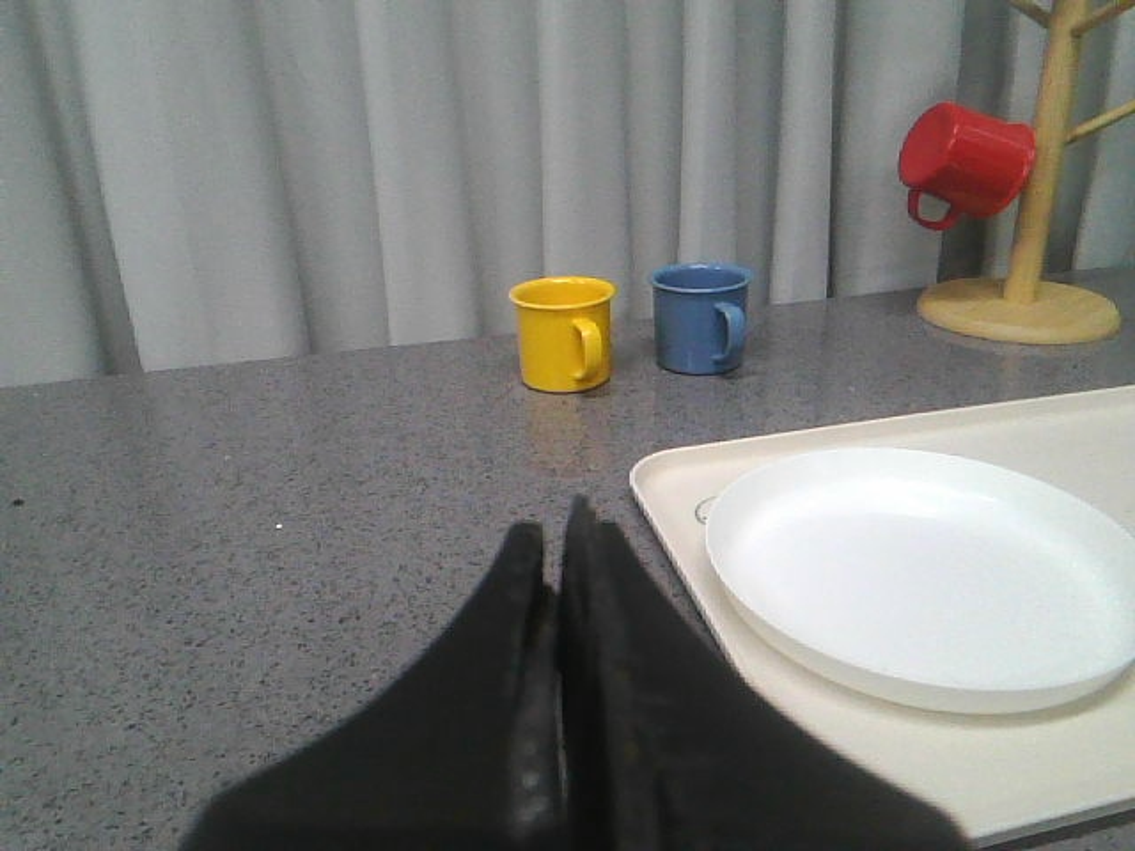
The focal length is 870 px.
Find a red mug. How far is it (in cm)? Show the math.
Pixel: (967, 158)
Endpoints: (902, 153), (1021, 189)
Span in the image = sqrt((1021 - 902)**2 + (189 - 153)**2) = 124 px
True span ~ 9.7 cm
Distance from the camera = focal length * true span / span in the image = 870 * 9.7 / 124 = 68.1 cm
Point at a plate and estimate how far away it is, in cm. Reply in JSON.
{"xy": [931, 580], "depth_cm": 39.7}
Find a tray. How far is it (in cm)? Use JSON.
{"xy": [1011, 775], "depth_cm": 29.6}
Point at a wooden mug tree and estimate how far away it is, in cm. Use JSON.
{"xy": [1022, 309], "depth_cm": 72.4}
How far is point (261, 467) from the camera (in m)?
0.543
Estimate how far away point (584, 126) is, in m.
0.721
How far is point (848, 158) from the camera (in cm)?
78.5
